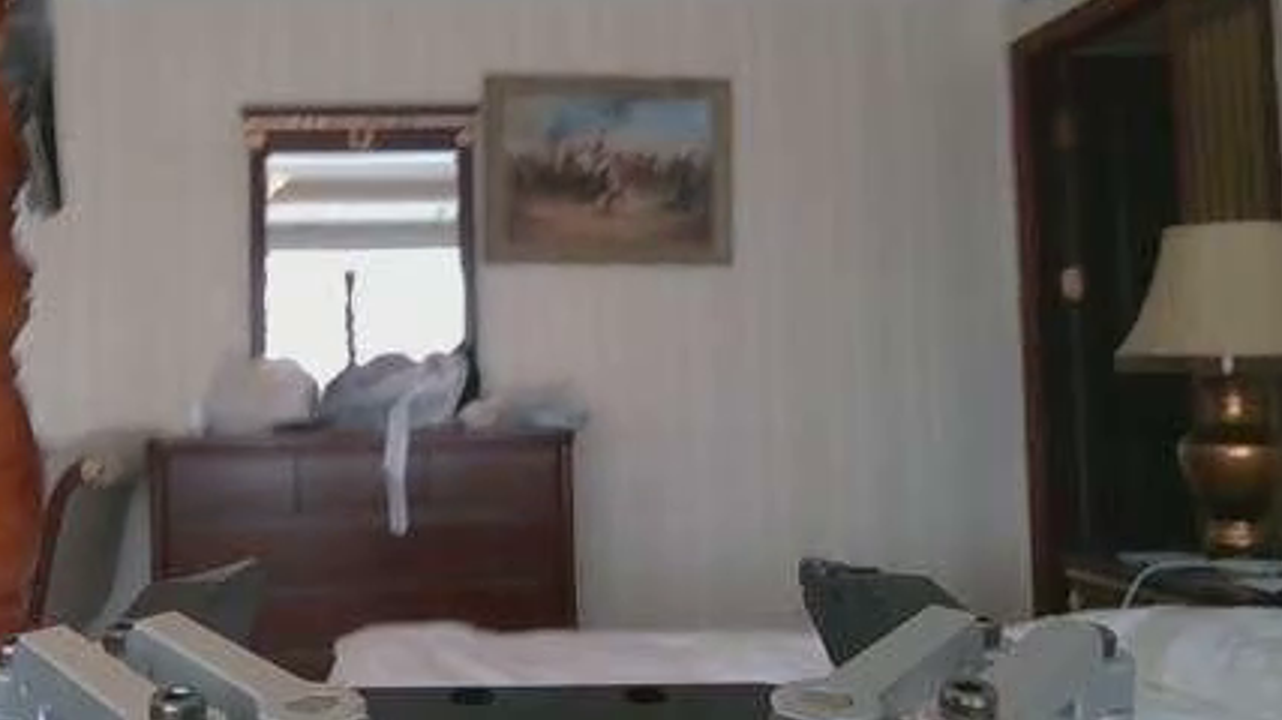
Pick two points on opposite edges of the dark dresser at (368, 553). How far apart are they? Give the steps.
Actual size ≈ 113.6 cm
Edge pixels: (153, 559), (570, 548)
Apparent size = √((570 - 153)² + (559 - 548)²) = 417 px
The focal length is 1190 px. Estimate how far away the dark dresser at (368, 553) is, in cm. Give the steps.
Distance from the camera = focal length · actual size / apparent size = 1190 · 113.6 / 417 = 324.2 cm
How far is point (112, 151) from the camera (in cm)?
375.8
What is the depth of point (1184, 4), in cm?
303.9
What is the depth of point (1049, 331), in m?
3.79
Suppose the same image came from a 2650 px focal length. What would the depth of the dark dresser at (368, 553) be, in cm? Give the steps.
Distance from the camera = focal length · actual size / apparent size = 2650 · 113.6 / 417 = 721.9 cm
